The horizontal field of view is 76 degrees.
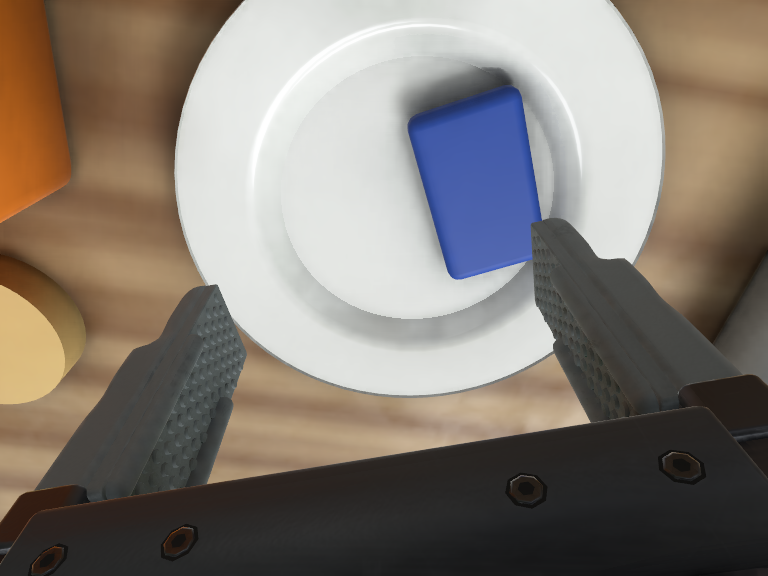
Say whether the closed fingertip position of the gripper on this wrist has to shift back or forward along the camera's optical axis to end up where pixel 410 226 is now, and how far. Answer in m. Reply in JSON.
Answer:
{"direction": "forward", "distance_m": 0.069}

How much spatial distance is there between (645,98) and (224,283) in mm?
187

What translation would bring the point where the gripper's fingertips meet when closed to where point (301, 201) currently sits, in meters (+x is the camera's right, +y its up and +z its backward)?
(-0.035, 0.039, -0.062)

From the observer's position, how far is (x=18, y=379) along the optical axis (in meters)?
0.241

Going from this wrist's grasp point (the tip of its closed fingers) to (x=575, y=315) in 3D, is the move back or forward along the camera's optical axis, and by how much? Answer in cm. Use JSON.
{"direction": "back", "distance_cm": 4.8}

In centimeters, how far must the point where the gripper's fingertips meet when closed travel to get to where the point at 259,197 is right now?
8.3

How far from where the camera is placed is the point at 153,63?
0.628ft

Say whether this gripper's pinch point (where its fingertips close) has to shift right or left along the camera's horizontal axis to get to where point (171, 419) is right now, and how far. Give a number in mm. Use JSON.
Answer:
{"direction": "left", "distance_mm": 47}

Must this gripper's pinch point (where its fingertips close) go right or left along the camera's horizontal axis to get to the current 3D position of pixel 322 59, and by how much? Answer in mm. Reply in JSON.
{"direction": "left", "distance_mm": 21}

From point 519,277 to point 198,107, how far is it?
0.513ft

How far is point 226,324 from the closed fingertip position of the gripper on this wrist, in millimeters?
48

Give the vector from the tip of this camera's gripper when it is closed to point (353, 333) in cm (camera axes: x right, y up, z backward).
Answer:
(-1.3, -2.1, -8.7)

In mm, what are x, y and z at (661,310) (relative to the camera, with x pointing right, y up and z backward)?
(54, -4, -96)

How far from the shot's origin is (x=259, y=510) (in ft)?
0.207

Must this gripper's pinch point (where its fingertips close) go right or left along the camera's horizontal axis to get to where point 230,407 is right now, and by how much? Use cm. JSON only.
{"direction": "left", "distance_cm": 4.1}

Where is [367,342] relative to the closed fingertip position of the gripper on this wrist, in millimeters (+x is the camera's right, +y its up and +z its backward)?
(-7, -25, -88)

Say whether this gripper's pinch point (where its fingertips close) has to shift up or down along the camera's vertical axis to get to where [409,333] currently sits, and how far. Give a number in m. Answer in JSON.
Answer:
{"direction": "down", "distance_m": 0.021}

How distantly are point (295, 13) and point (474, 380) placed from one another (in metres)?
0.181

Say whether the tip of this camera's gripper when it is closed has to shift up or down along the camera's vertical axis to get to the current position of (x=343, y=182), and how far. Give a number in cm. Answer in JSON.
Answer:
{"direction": "up", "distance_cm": 4.7}

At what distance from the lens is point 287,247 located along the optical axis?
0.223m
